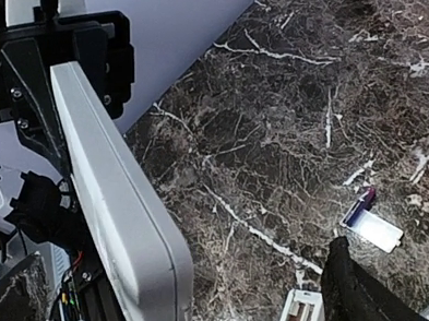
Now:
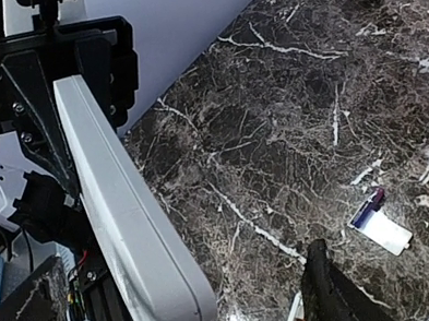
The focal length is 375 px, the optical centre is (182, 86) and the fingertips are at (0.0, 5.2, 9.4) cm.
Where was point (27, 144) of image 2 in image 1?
[24, 130]
